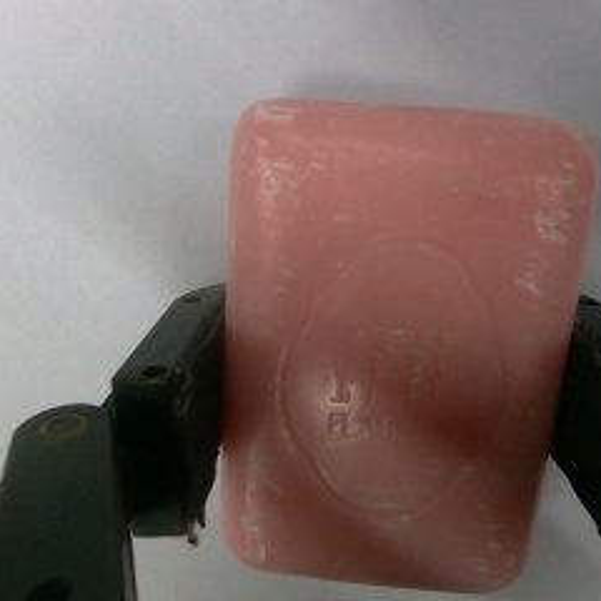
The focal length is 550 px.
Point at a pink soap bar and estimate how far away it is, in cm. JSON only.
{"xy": [414, 209], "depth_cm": 6.5}
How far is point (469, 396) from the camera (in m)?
0.070
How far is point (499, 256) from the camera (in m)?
0.066
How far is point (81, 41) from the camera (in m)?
0.099
